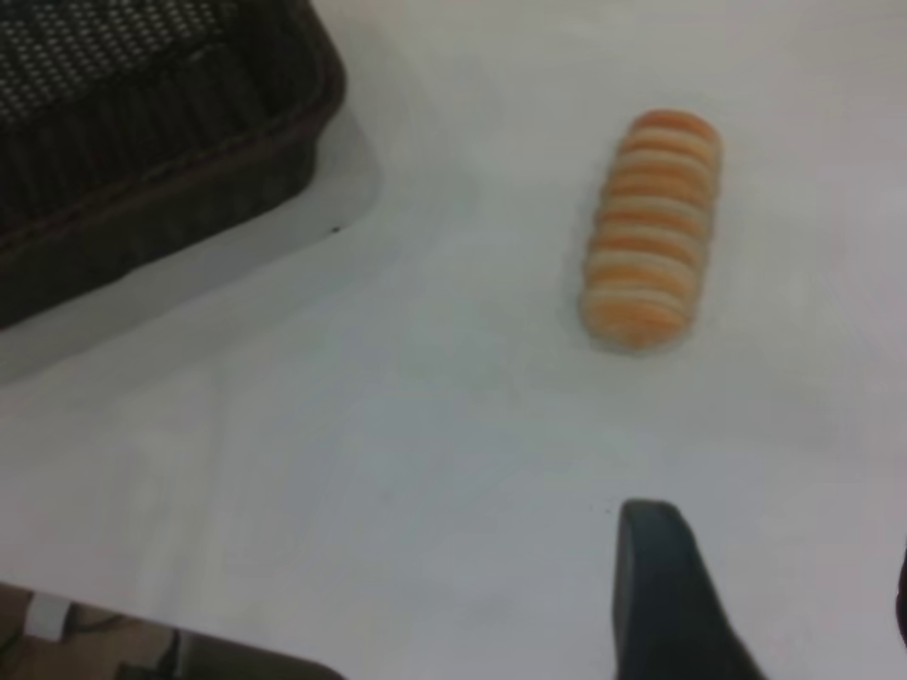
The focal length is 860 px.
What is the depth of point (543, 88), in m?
0.556
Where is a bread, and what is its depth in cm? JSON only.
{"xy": [654, 225], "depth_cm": 46.2}
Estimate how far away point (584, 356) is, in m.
0.474
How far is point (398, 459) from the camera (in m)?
0.457
